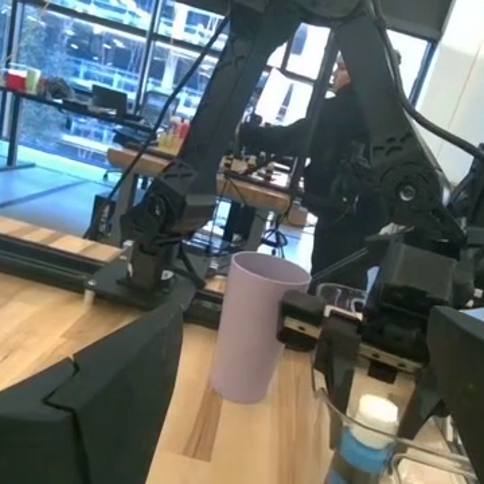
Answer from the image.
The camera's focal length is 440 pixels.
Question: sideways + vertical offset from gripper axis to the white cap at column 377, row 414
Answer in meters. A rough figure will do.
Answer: 0.06 m to the right, then 0.13 m down.

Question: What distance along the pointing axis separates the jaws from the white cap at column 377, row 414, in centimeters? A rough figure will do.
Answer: 12 cm.

